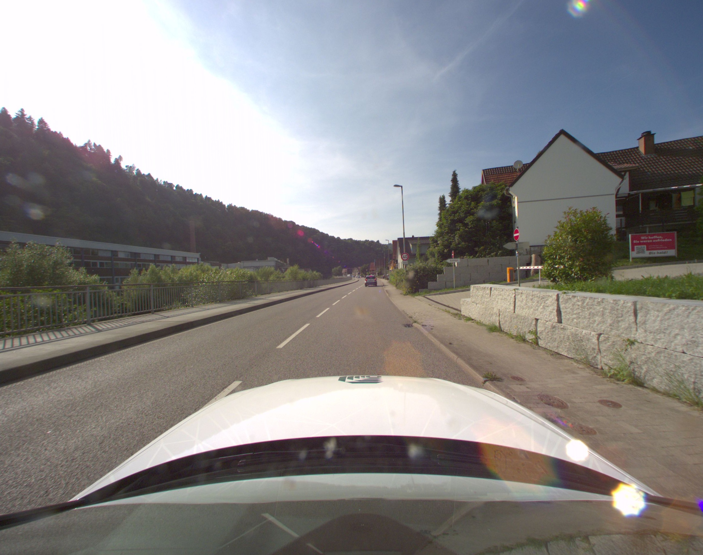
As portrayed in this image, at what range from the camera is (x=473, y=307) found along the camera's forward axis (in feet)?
25.7

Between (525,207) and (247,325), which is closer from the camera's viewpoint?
(247,325)

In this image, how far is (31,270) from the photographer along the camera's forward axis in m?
25.1

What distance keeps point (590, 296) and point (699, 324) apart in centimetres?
127

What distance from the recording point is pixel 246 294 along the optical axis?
1866 centimetres

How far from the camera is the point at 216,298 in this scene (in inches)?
596

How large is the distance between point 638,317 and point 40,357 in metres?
9.19

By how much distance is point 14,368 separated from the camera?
421cm

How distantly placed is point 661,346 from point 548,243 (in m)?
4.96

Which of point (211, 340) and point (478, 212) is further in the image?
point (478, 212)

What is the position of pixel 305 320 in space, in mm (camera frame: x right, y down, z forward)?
(-1793, 1561, 9241)

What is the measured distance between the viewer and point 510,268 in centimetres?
1599

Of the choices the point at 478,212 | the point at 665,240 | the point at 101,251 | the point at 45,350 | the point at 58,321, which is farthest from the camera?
the point at 101,251

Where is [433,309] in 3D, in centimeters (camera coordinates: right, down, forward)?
(316, 136, 1081)

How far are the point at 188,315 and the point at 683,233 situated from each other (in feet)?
91.6

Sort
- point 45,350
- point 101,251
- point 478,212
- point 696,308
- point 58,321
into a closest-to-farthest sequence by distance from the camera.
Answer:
point 696,308 → point 45,350 → point 58,321 → point 478,212 → point 101,251

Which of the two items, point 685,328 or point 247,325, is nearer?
point 685,328

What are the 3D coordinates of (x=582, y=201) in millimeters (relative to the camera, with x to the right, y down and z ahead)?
(14870, -4820, 17327)

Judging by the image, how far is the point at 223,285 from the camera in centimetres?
1602

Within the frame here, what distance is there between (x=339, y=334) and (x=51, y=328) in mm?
9088

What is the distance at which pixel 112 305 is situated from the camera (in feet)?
29.5

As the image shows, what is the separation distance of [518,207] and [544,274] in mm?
12716

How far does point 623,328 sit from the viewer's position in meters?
3.39
